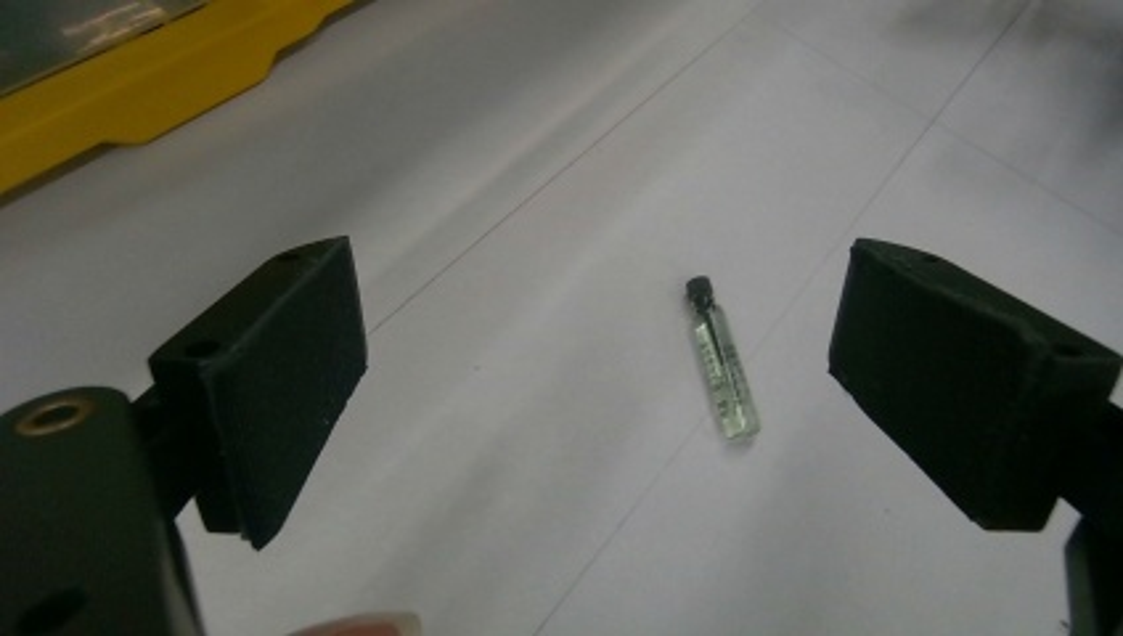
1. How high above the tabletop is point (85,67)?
1 in
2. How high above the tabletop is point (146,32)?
1 in
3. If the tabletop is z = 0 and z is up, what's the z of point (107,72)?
1 in
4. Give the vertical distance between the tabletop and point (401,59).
0 in
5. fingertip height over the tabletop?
3 in
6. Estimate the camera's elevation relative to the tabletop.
6 in
